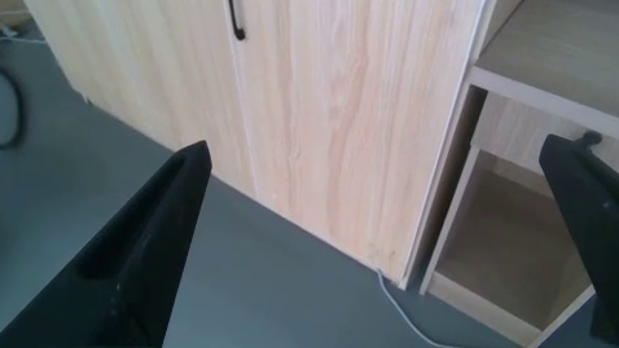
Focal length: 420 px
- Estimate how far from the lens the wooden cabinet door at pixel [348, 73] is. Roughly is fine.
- 67 cm
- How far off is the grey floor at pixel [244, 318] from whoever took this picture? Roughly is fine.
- 101 cm
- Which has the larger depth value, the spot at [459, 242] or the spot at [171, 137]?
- the spot at [171, 137]
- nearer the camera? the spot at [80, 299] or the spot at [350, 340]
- the spot at [80, 299]
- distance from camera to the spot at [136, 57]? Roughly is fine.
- 102 cm
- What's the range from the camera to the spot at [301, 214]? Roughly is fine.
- 102 cm
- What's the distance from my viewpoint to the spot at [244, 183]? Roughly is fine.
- 110 cm
